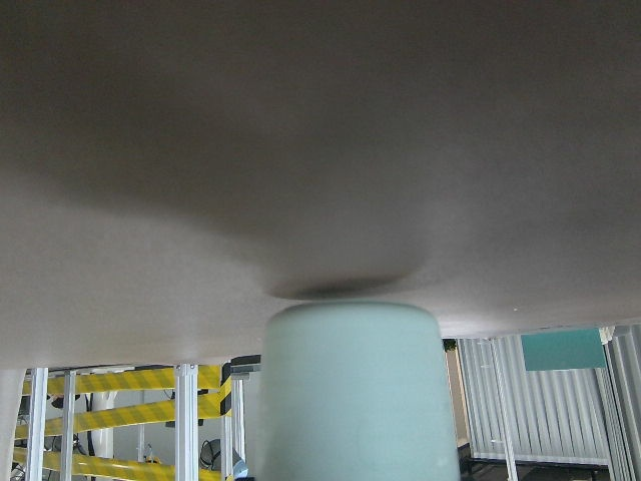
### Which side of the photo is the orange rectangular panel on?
The rectangular panel is on the right side, but it is teal rather than orange.

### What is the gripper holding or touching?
No gripper fingers are in view, so it isn't clear whether the smooth mint-green object is being held.

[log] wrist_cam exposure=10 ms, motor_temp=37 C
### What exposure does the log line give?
10 ms

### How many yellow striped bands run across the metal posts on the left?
There are three yellow striped bands.

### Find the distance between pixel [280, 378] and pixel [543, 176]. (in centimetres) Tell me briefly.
approx 7.9 cm

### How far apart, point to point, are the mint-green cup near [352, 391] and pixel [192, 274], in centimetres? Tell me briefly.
4.6 cm or so.

